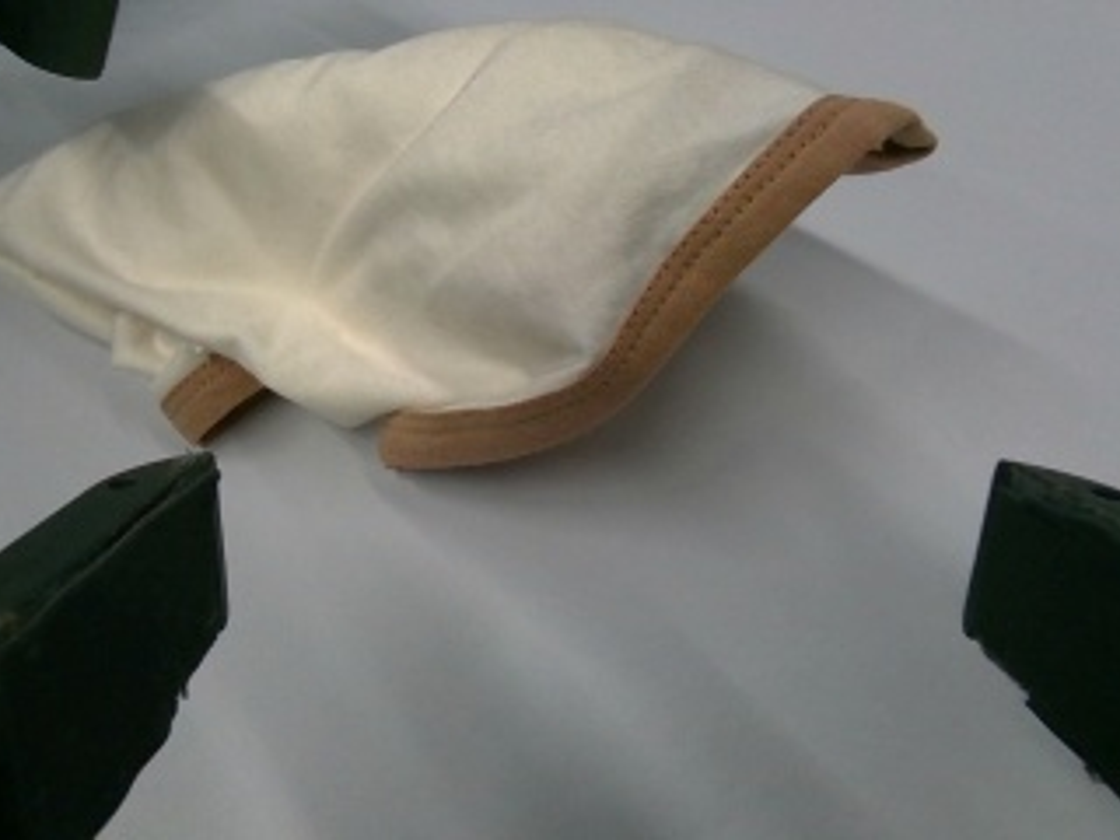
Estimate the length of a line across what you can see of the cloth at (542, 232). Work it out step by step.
True size ≈ 19.8 cm
Edges: (77, 325), (924, 156)
Size in the image = √((924 − 77)² + (325 − 156)²) = 864 px
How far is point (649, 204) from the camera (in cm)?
12.4
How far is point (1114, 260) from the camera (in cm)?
17.9
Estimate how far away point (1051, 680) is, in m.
0.074
